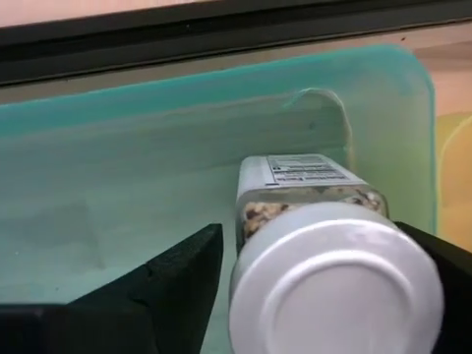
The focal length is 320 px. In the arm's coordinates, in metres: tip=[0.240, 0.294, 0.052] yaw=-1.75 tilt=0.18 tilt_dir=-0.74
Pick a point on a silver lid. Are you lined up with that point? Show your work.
Silver lid: at (334, 288)
Where the gripper would land: (306, 235)
Offset right in the image ~ -0.003 m
Offset up in the image ~ 0.007 m, after correcting for the viewing angle (in raw pixels, the point is below the landing spot)
Image right, in the arm's axes = (cos(yaw), sin(yaw)) = (cos(-1.75), sin(-1.75)) = (-0.178, -0.984)
Image up, in the arm's axes = (-sin(yaw), cos(yaw)) = (0.984, -0.178)
Move = offset right * image right + offset up * image up = -0.003 * (-0.178, -0.984) + 0.007 * (0.984, -0.178) = (0.007, 0.002) m
Target = tip + move = (0.240, 0.294) + (0.007, 0.002) = (0.247, 0.296) m
Distance to move = sqrt(0.007**2 + 0.002**2) = 0.007 m
Lined up (within 0.02 m)? 0.007 < 0.02, so yes
